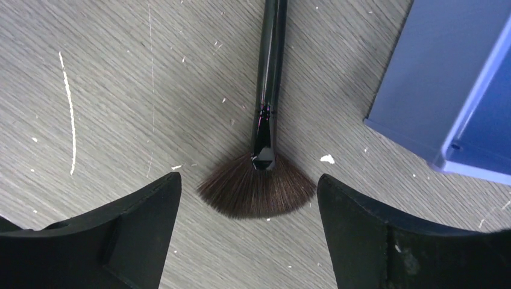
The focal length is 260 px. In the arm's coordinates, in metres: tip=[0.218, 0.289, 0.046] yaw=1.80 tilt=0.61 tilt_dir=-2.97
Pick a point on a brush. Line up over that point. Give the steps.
Brush: pixel (258, 186)
Where the gripper would land: (245, 164)
Error right in the image: about 0.008 m
Error up in the image: about -0.016 m
Image right, in the arm's axes = (cos(yaw), sin(yaw)) = (cos(1.80), sin(1.80)) = (-0.227, 0.974)
Image up, in the arm's axes = (-sin(yaw), cos(yaw)) = (-0.974, -0.227)
Move = error right * image right + error up * image up = 0.008 * (-0.227, 0.974) + (-0.016) * (-0.974, -0.227) = (0.014, 0.011) m
Target = tip + move = (0.218, 0.289) + (0.014, 0.011) = (0.232, 0.300) m
Length of the move = sqrt(0.014^2 + 0.011^2) = 0.018 m
Lined up to begin with (within 0.02 m)? 0.018 < 0.02, so yes
